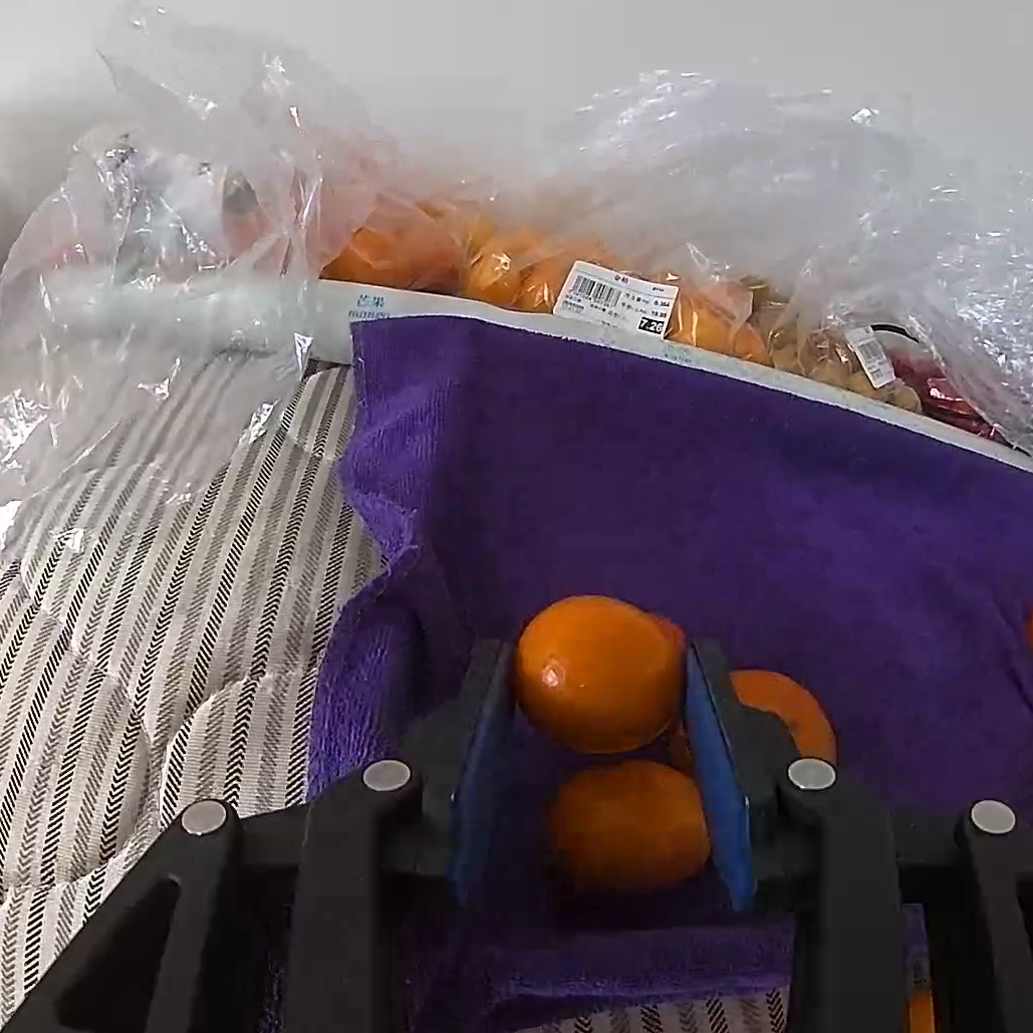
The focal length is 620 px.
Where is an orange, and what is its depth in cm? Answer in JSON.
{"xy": [597, 676], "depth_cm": 10.6}
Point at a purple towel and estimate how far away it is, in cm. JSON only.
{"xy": [865, 558], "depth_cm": 23.2}
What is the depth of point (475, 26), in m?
0.271
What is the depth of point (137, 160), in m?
0.164
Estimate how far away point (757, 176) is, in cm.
32.9
